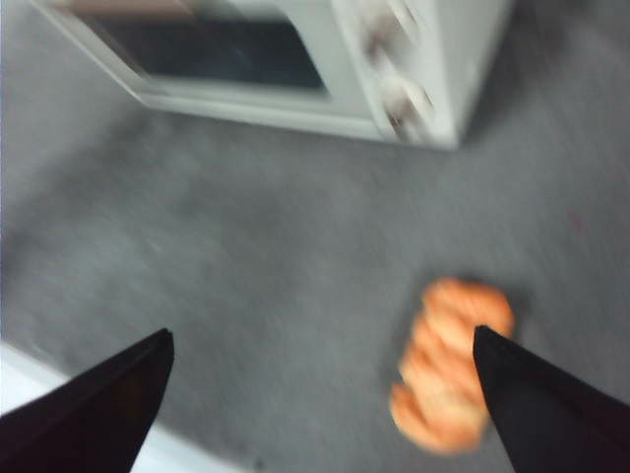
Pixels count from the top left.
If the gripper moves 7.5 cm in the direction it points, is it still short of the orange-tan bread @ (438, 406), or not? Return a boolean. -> True
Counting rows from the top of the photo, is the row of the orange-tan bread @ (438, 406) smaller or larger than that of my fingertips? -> The row number is larger for the orange-tan bread @ (438, 406).
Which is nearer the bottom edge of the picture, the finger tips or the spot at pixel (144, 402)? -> The spot at pixel (144, 402) is closer to the bottom edge than the finger tips.
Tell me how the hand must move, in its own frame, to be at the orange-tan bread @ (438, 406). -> Move the gripper 0.07 m right, 0.12 m down and 0.11 m forward.
